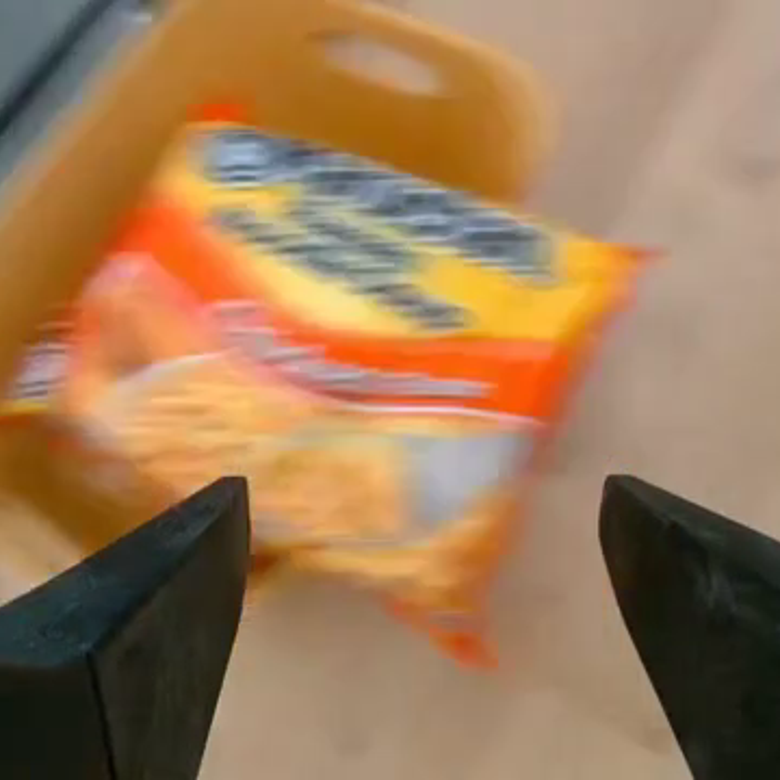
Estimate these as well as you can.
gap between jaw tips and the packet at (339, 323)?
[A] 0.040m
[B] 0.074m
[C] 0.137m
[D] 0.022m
B
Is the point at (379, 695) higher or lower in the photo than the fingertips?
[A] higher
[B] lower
B
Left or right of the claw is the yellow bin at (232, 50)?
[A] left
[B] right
A
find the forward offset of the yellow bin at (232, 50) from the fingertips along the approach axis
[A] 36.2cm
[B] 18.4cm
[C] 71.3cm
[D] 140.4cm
B
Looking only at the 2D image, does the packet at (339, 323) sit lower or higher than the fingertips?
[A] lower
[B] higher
B
